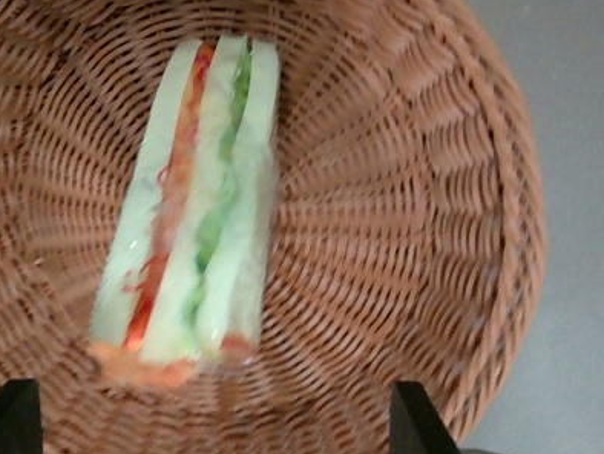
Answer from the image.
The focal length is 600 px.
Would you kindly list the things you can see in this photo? I can see a wrapped sandwich with white bread and red and green fillings, a brown woven basket, a grey surface, and the dark tips of a gripper.
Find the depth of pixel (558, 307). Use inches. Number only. 11.8
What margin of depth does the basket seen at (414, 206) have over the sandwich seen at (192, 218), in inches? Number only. 2.9
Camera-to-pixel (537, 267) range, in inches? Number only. 9.4
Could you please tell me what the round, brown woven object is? It is a wicker-style basket.
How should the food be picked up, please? Please grip it gently across its narrow width and lift it slowly, so the soft bread isn't squashed and the filling stays in place.
